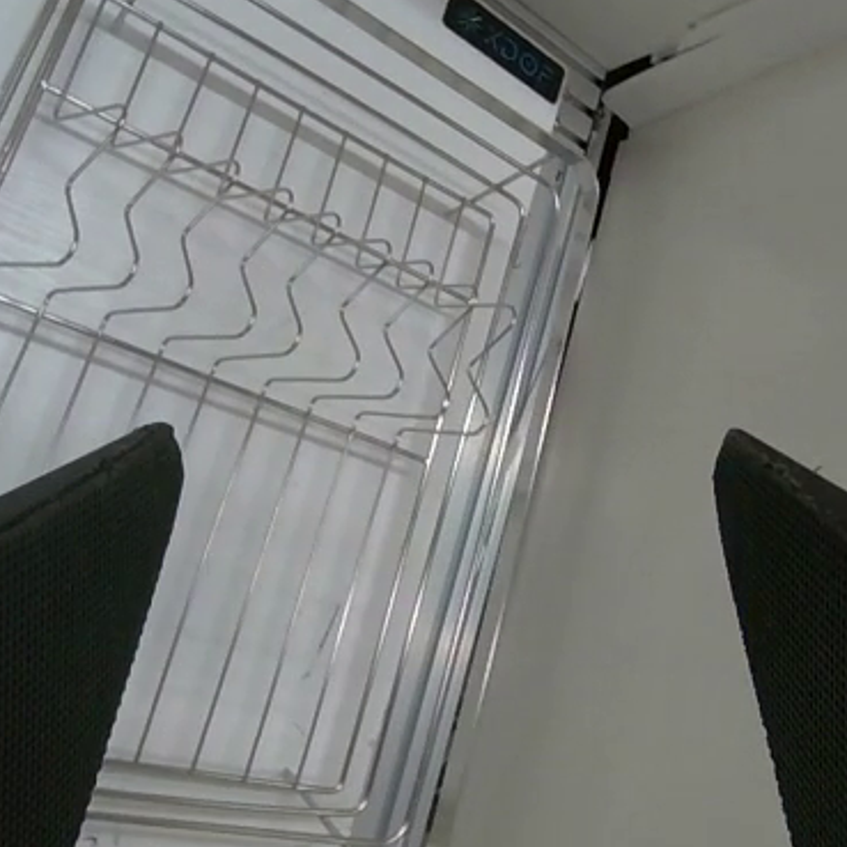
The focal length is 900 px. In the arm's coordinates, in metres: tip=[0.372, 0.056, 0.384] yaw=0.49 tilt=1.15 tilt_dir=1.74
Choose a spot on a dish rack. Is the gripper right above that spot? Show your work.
Dish rack: at (235, 219)
Spot straight below the gripper: (39, 470)
Error right in the picture ≈ 0.091 m
Error up in the picture ≈ 0.147 m
Picture right, in the arm's axes = (cos(yaw), sin(yaw)) = (cos(0.49), sin(0.49)) = (0.882, 0.471)
Picture up, in the arm's axes = (-sin(yaw), cos(yaw)) = (-0.471, 0.882)
Move = error right × picture right + error up × picture up = 0.091 × (0.882, 0.471) + 0.147 × (-0.471, 0.882) = (0.011, 0.173) m
Target = tip + move = (0.372, 0.056) + (0.011, 0.173) = (0.383, 0.229) m
Length of the move = √(0.011² + 0.173²) = 0.173 m
Lined up (within 0.02 m)? 0.173 ≥ 0.02, so no
